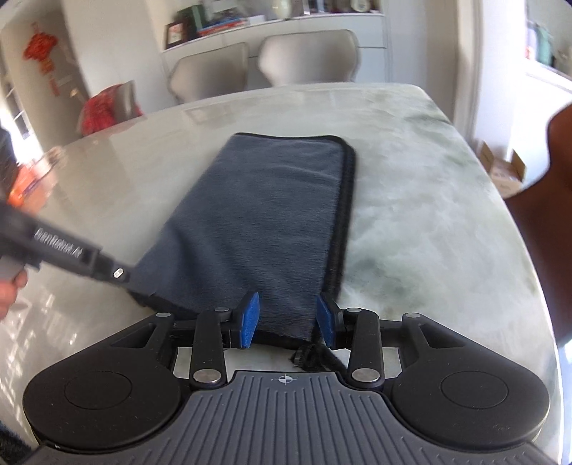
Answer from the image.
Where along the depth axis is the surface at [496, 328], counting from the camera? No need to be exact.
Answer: Approx. 14 centimeters.
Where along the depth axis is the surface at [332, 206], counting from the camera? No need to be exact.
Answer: Approx. 24 centimeters.
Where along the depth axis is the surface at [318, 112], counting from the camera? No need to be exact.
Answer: Approx. 44 centimeters.
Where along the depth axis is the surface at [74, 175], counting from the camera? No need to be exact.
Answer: Approx. 51 centimeters.
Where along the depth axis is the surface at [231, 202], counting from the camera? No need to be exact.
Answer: Approx. 26 centimeters.
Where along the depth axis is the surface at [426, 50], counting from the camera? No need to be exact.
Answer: Approx. 93 centimeters.
